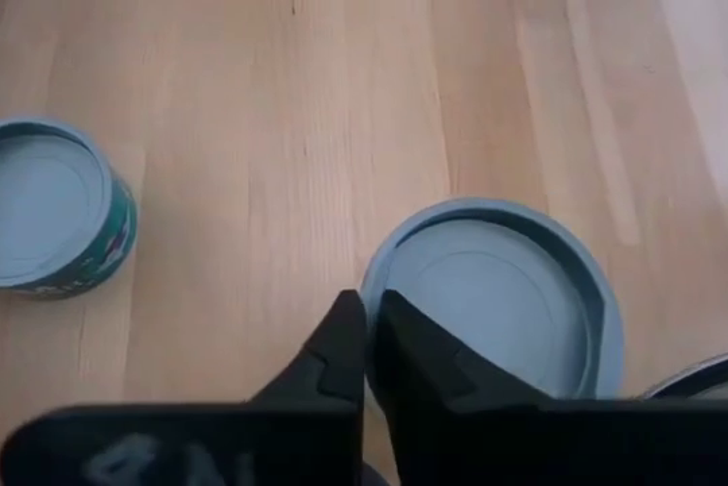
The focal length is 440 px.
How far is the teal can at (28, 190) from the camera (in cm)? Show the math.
Real size ≈ 6.3 cm
Edges: (9, 288), (42, 122)
Size in pixels = √((42 - 9)² + (288 - 122)²) = 169 px
Distance = focal length · real size / size in pixels = 440 · 6.3 / 169 = 16.4 cm
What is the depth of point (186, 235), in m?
0.19
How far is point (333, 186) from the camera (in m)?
0.20
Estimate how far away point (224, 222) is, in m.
0.19
